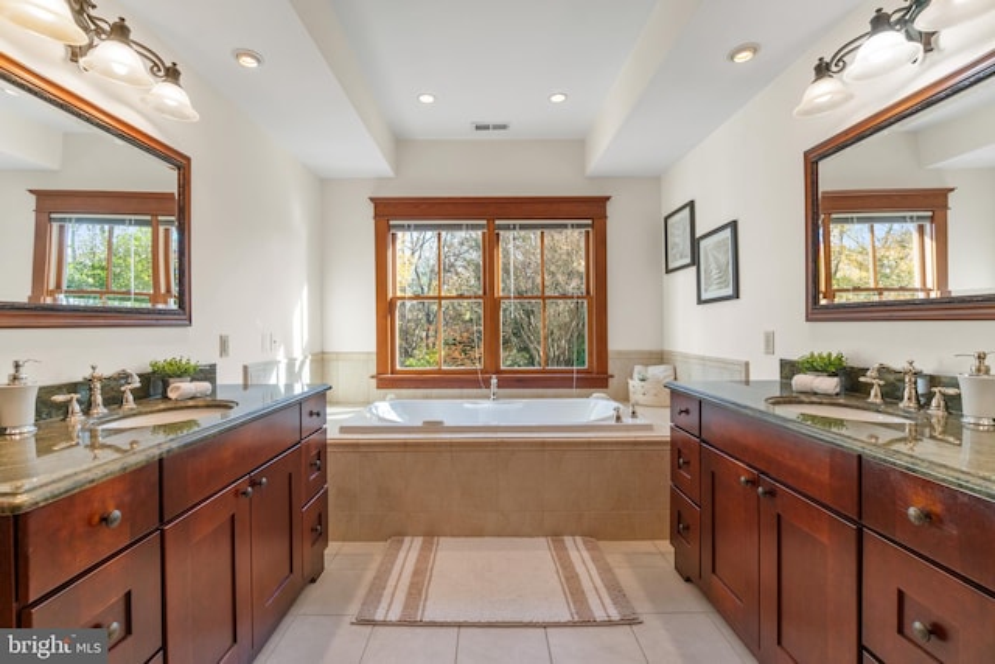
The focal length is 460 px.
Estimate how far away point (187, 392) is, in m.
1.764
